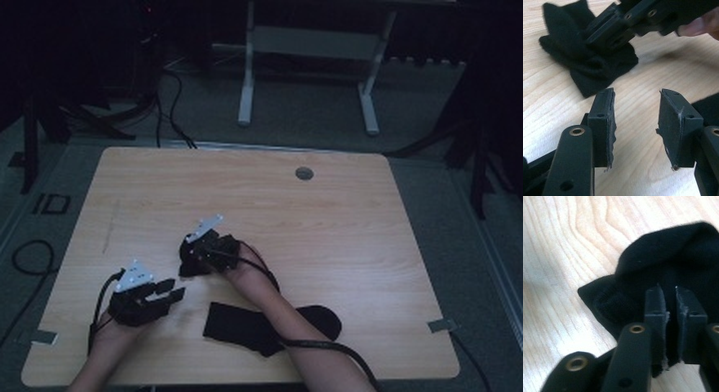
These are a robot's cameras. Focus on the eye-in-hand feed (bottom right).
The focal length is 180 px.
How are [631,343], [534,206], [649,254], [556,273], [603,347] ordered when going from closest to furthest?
[631,343] → [649,254] → [603,347] → [556,273] → [534,206]

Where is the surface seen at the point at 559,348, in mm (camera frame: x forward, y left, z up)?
(118, 38, -34)

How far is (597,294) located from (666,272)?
39 millimetres

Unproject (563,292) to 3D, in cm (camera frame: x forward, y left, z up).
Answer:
(13.1, 3.9, 0.1)

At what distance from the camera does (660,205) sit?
153mm

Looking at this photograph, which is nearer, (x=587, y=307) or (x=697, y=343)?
(x=697, y=343)

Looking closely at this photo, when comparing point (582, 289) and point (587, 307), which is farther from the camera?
point (587, 307)

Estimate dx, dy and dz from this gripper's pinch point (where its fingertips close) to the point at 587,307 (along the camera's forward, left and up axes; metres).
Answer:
(0.016, 0.049, -0.003)

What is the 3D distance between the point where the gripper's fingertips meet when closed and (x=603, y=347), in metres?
0.046

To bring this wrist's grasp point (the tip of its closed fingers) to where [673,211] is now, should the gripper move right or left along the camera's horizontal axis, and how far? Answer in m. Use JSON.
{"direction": "right", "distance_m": 0.019}

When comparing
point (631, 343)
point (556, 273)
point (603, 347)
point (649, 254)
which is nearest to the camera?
point (631, 343)

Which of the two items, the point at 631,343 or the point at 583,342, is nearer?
the point at 631,343

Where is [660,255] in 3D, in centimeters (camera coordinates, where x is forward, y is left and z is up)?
(8.8, -2.0, 2.0)

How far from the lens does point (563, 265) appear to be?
0.455 ft

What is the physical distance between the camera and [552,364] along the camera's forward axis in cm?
11.5

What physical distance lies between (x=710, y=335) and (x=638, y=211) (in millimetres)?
126

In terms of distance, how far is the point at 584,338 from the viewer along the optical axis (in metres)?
0.118

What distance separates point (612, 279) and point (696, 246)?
48 millimetres

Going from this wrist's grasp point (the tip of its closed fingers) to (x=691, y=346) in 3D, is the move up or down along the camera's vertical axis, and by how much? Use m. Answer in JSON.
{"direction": "down", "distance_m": 0.017}

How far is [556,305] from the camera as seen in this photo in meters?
0.128

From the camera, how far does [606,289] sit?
0.319ft

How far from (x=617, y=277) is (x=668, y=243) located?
1.25 inches

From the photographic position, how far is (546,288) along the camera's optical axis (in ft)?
0.437

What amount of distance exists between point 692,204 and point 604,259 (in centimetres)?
9.5

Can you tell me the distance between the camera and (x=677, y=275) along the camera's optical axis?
3.61 inches

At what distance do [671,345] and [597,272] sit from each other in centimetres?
7.6

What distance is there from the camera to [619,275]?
0.095m
